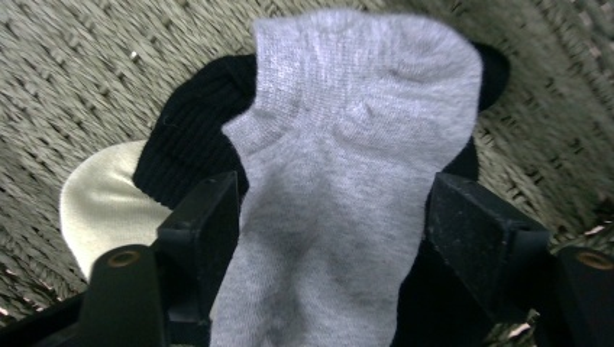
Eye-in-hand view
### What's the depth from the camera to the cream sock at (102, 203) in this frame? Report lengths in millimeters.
The cream sock at (102, 203) sits about 121 mm away.

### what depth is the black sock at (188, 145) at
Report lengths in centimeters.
11.6 cm from the camera.

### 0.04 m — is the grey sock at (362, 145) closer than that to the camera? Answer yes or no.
No.

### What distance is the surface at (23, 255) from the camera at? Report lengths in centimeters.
Roughly 15.6 cm from the viewpoint.

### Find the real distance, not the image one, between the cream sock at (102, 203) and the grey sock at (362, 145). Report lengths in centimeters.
~10.3 cm

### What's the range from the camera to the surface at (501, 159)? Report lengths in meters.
It's 0.134 m away.

